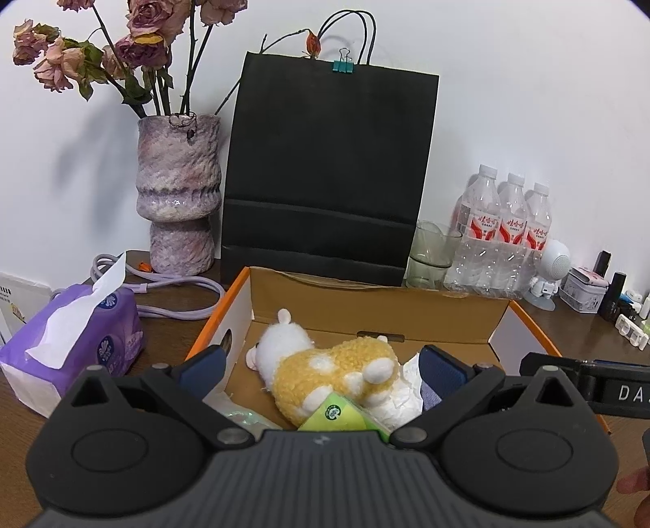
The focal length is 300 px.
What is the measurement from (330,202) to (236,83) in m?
0.239

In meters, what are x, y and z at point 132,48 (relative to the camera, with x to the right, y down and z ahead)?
(-0.202, -0.239, 0.205)

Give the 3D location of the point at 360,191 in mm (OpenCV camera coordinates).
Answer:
(47, -102, 369)

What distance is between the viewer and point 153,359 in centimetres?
26.9

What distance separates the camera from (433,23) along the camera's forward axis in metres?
0.348

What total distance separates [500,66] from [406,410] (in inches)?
21.64

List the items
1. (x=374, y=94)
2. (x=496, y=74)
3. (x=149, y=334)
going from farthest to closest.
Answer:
(x=496, y=74) > (x=374, y=94) > (x=149, y=334)

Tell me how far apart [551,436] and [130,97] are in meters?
0.477

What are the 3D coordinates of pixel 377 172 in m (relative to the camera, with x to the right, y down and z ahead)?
(0.067, -0.125, 0.358)

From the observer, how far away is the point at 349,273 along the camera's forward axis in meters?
0.411

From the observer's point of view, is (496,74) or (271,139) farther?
(496,74)

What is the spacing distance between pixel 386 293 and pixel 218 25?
498 mm

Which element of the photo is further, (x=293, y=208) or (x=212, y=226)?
(x=212, y=226)

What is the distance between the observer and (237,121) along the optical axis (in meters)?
0.334

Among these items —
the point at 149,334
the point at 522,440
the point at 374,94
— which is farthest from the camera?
the point at 374,94

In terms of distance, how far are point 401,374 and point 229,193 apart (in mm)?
294

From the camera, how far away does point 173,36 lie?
0.229 m

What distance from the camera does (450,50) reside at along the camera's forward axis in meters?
0.368

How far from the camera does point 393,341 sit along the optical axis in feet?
1.148

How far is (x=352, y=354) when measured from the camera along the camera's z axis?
0.742 ft

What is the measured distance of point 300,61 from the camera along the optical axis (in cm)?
31.5

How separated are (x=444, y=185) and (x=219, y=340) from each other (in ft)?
1.401

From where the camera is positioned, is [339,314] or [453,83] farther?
[453,83]
